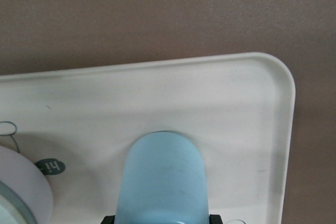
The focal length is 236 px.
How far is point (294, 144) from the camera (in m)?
0.203
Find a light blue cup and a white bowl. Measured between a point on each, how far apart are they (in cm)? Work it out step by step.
Light blue cup: pixel (162, 201), depth ≈ 12.5 cm
White bowl: pixel (9, 201), depth ≈ 14.5 cm
Offset across the image ≈ 9.7 cm
Depth offset = 14.5 - 12.5 = 2.0 cm
Total distance = √(offset across the image² + depth offset²) = √(9.7² + 2.0²) = 9.9 cm
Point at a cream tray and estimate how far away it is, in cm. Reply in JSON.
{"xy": [243, 110], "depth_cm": 18.7}
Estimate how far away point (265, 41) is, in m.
0.170
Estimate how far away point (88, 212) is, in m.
0.217
